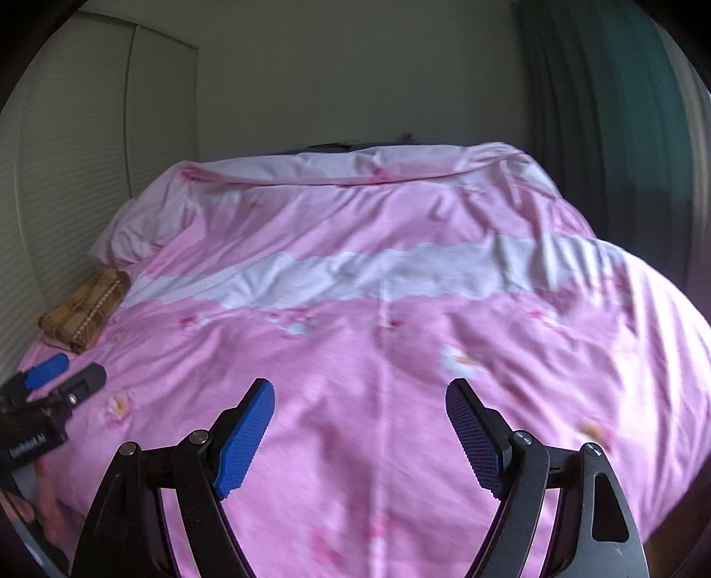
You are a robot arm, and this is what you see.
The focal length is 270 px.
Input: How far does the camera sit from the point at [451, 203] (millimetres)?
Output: Somewhere near 561 millimetres.
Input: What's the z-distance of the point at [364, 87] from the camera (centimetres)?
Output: Its depth is about 175.3 centimetres.
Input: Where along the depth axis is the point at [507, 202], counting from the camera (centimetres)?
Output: 54.4 centimetres from the camera.
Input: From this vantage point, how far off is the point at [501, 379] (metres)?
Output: It's about 0.255 metres away.
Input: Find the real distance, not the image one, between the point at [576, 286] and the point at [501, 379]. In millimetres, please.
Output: Just about 261 millimetres.
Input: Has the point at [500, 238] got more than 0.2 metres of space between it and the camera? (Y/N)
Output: Y.
